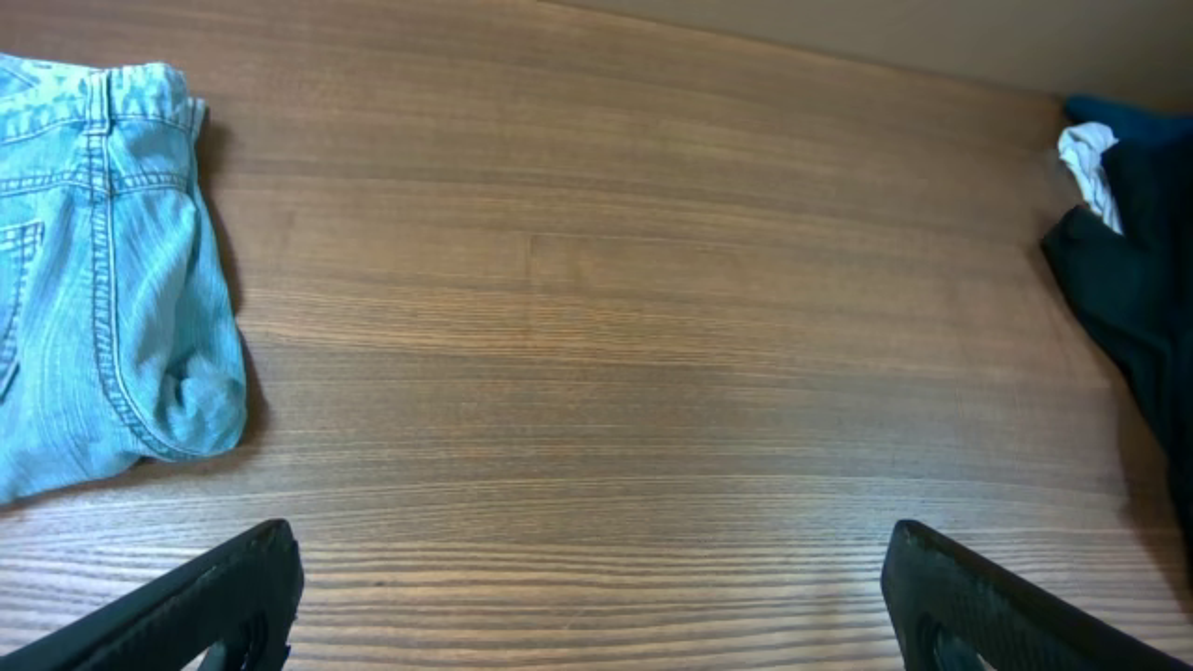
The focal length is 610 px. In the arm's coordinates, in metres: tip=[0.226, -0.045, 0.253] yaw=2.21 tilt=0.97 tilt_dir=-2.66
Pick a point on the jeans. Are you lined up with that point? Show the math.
Jeans: at (122, 362)
Where the gripper would land if it went straight down: (482, 628)
Gap right in the image ≈ -0.188 m
Gap up in the image ≈ 0.111 m
Image right, in the arm's axes = (cos(yaw), sin(yaw)) = (cos(2.21), sin(2.21)) = (-0.597, 0.803)
Image up, in the arm's axes = (-sin(yaw), cos(yaw)) = (-0.803, -0.597)
Move = gap right · image right + gap up · image up = -0.188 · (-0.597, 0.803) + 0.111 · (-0.803, -0.597) = (0.023, -0.217) m
Target = tip + move = (0.226, -0.045) + (0.023, -0.217) = (0.249, -0.262) m
Length of the move = √(0.023² + (-0.217)²) = 0.218 m
Lined up (within 0.02 m)? 0.218 ≥ 0.02, so no
